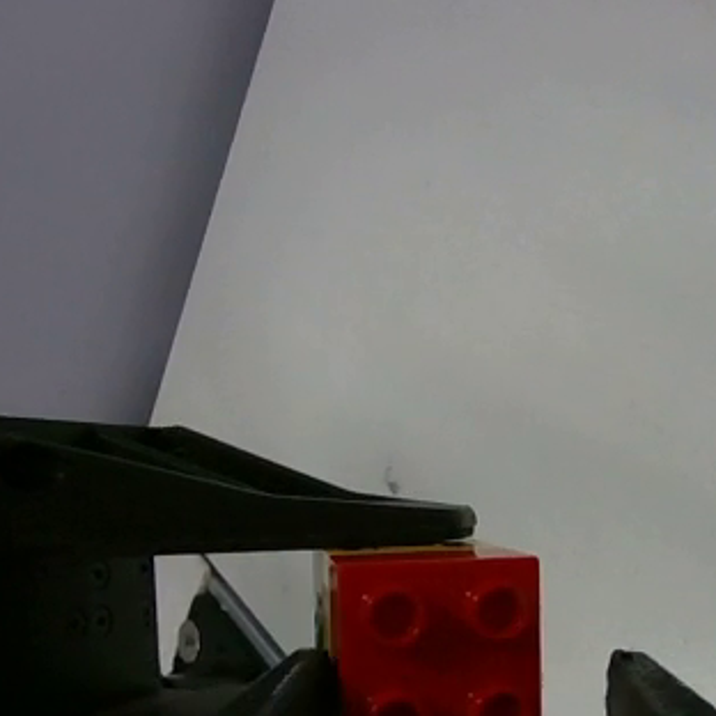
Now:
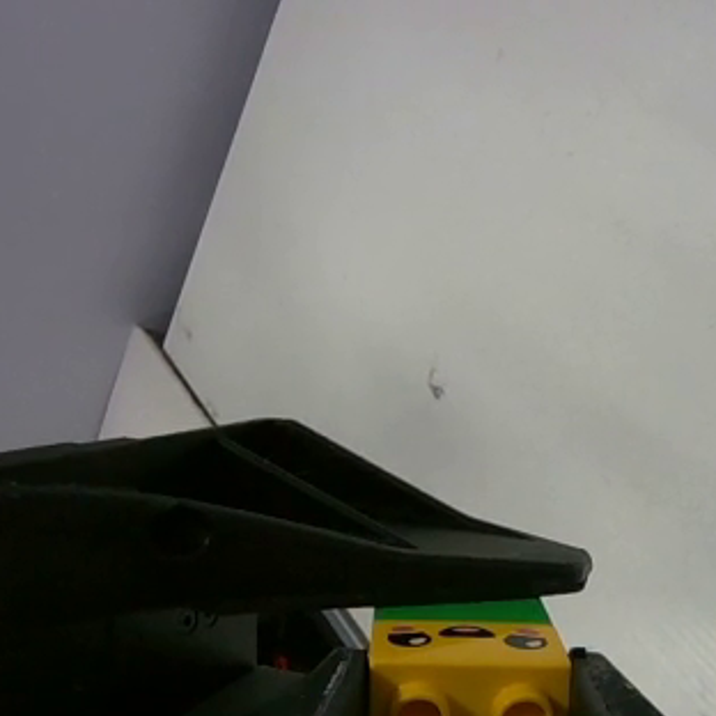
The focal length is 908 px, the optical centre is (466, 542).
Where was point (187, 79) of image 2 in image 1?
[148, 223]
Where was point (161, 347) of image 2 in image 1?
hidden
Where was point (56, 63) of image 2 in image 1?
[26, 217]
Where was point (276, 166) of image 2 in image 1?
[234, 294]
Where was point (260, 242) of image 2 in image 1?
[223, 363]
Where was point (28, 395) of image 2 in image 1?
hidden
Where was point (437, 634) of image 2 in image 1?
moved
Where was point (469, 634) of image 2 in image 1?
moved
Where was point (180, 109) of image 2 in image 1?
[142, 249]
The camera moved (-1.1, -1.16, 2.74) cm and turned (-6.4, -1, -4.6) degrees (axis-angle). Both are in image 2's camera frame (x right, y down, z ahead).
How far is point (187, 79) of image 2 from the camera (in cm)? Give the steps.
Match in image 1: (148, 223)
Lens distortion: small
Corrected for the turn = (148, 223) rotated by (6.4, 1, 4.6) degrees = (182, 81)
Shift in x = 182 − 187 = -5 px, too small to triangulate
Depth ≈ 61.6 cm
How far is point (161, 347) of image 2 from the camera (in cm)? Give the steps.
Match in image 1: hidden, so can't triangulate
Depth ≈ 69.8 cm
